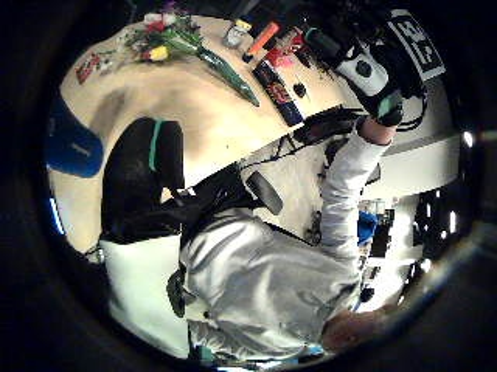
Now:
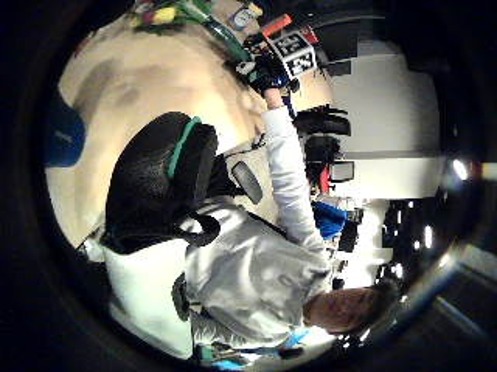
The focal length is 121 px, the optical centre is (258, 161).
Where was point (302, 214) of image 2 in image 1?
moved
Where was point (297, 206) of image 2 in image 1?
moved
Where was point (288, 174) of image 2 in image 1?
moved
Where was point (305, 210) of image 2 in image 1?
moved
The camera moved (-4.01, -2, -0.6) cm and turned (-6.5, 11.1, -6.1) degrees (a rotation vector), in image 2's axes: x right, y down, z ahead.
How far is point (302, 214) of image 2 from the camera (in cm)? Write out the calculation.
Match in image 1: it moved, so can't triangulate
Depth by eye ≈ 36.8 cm
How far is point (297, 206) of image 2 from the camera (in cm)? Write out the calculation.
Match in image 1: it moved, so can't triangulate
Depth by eye ≈ 37.4 cm
